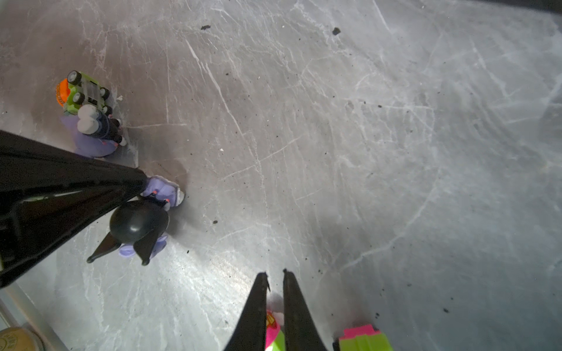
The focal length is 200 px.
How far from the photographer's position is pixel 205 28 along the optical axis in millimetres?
204

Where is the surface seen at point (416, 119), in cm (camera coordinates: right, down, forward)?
(10.4, -3.5, 14.4)

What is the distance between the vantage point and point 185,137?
0.183 m

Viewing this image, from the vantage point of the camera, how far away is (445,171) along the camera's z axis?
13.4cm

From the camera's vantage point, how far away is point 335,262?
0.137 metres

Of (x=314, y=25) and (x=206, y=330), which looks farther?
(x=314, y=25)

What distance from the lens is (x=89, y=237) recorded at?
184 millimetres

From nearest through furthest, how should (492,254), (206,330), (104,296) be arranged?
(492,254), (206,330), (104,296)

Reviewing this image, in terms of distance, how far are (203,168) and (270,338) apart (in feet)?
0.413

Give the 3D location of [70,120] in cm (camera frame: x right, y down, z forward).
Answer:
(-18.6, -4.2, 18.0)

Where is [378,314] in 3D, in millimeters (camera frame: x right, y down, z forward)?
(67, 87, 126)

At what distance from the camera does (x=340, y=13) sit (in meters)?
0.175

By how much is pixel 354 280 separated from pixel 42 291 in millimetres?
278

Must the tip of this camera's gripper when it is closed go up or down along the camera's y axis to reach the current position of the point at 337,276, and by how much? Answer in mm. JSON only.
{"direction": "down", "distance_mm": 18}

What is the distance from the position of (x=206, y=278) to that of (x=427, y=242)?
15.9cm

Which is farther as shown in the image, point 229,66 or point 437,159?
point 229,66

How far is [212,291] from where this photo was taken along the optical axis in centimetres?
15.1

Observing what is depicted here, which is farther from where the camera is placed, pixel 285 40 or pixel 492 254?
pixel 285 40

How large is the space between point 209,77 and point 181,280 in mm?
170

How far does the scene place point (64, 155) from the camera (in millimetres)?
108

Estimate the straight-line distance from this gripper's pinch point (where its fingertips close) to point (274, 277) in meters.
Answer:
0.054

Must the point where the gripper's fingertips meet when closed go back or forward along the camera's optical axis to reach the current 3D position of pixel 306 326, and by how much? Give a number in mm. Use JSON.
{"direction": "back", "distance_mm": 32}

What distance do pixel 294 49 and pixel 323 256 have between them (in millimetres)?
165

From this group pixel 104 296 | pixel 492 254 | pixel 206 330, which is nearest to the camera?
pixel 492 254

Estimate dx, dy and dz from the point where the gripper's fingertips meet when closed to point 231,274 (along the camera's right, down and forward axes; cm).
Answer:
(-3.2, 2.5, 5.6)

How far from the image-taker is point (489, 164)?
0.129 m

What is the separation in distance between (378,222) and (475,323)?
0.234ft
